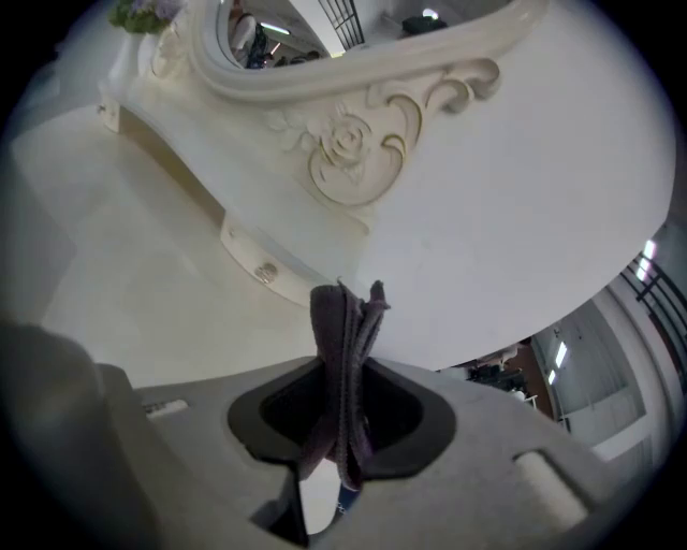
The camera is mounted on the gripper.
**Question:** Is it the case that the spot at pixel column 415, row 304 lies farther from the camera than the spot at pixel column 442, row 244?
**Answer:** Yes

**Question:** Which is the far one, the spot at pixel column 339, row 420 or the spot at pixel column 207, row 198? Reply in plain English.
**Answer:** The spot at pixel column 207, row 198 is more distant.

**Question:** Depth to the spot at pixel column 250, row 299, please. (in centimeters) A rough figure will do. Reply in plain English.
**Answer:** I'd say 19 centimetres.

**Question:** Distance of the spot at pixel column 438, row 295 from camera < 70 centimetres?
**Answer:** Yes

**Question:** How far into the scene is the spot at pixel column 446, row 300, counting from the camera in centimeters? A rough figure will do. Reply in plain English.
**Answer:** Looks like 32 centimetres.

